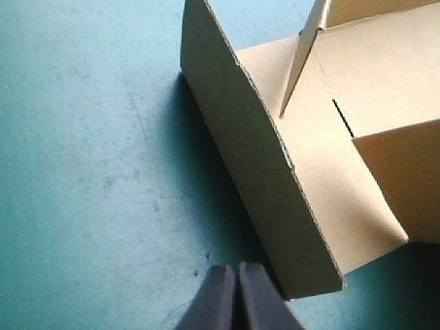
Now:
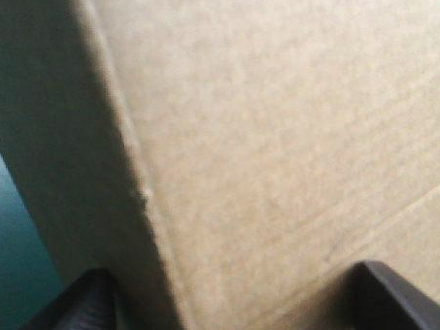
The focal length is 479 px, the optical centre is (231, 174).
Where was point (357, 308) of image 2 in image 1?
on the gripper
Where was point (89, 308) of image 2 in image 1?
on the gripper
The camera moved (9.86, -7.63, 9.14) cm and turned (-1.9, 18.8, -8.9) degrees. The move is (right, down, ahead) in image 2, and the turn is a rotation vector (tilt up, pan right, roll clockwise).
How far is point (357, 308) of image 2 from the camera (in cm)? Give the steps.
In image 1: it moves with the camera, so can't triangulate
Depth: about 11.6 cm
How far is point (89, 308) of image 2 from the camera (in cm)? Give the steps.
In image 1: it moves with the camera, so can't triangulate
Depth: about 9.9 cm
